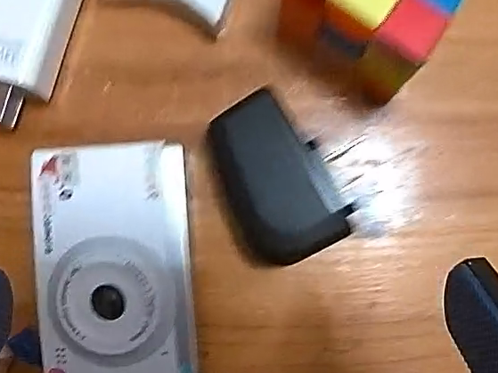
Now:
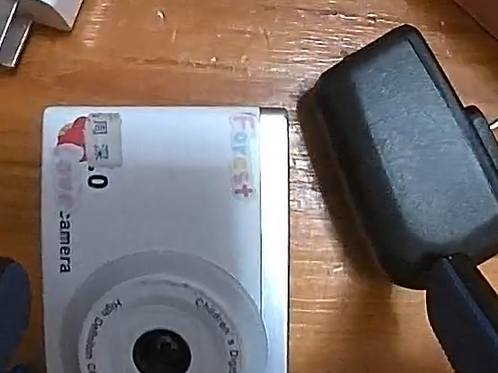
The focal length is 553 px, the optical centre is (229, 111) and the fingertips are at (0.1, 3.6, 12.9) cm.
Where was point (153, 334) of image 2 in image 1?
[102, 288]
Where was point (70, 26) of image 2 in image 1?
[49, 98]
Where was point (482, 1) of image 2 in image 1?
[326, 52]
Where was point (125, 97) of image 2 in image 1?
[86, 141]
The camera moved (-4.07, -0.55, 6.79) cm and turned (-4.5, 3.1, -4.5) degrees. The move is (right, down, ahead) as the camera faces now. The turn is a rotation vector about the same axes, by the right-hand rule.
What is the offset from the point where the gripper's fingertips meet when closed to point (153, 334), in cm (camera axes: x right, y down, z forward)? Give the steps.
Same point in image 1: (102, 288)
Lens distortion: large, but it mostly cancels out here
With the camera's turn undone = (102, 288) rotated by (4.5, -3.1, 4.5) degrees = (61, 232)
Disparity in y = 232 − 334 = -102 px
Pixels from centre = 232 − 111 = 121 px
Depth = (focal length × move down − pixels from centre × move ahead) ÷ disparity = (553 × (-0.55) − 121 × 6.79) ÷ (-102) = (-304.15 − 821.59) ÷ (-102) = -1125.74 ÷ (-102) = 11.0 cm
Right of the camera ≈ -1.6 cm
Down from the camera ≈ 4.8 cm
Offset = (right, down, depth) − fingertips = (-1.6, 4.8, 11.0) − (0.1, 3.6, 12.9) = (-1.7, 1.2, -1.9) cm
Would the fingertips close on that exact spot? yes
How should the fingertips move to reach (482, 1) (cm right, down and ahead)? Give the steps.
Same point in image 1: (326, 52)
Lens distortion: too large to triangulate
Depth ≈ 13.8 cm
Right of the camera ≈ 6.9 cm
Down from the camera ≈ -3.0 cm
Offset = (right, down, depth) − fingertips = (6.9, -3.0, 13.8) − (0.1, 3.6, 12.9) = (6.8, -6.6, 0.9) cm
Would the fingertips close on that exact spot? no
